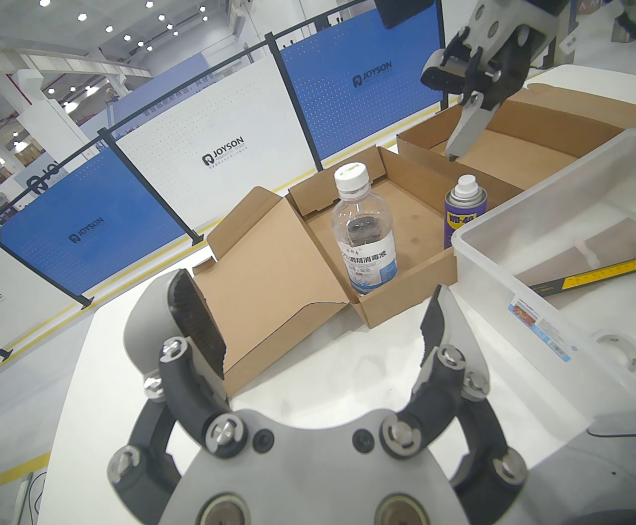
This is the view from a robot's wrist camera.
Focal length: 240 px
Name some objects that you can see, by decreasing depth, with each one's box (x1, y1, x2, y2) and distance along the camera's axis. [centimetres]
- blue partition panel: [107, 53, 215, 140], 231.7 cm
- blue partition panel: [1, 149, 184, 294], 213.3 cm
- white partition panel: [118, 56, 315, 228], 207.3 cm
- blue partition panel: [281, 3, 442, 159], 204.7 cm
- open cardboard box: [397, 84, 636, 190], 40.4 cm
- open cardboard box: [194, 147, 457, 395], 36.3 cm
- WD-40 spray can: [444, 175, 487, 249], 25.9 cm
- clear plastic bottle: [332, 163, 398, 294], 23.7 cm

